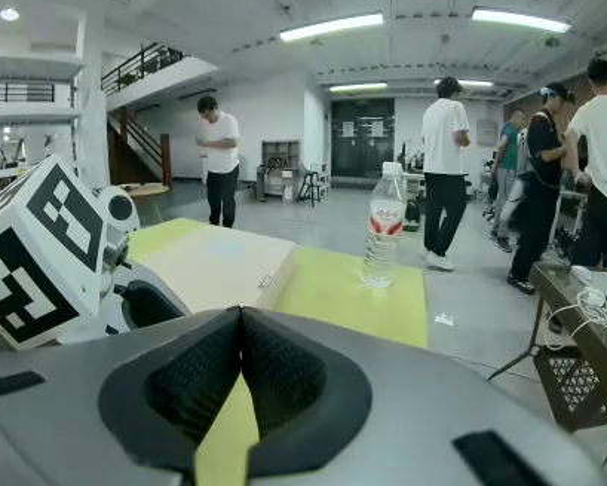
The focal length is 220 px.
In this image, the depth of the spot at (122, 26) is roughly 1.20 meters.
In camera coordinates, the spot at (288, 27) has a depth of 2.27 meters.
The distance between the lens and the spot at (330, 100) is 5.32 meters.
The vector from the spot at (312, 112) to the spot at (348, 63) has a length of 1.28 meters.
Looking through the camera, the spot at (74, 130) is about 1.18 meters away.
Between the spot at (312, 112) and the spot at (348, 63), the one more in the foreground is the spot at (348, 63).
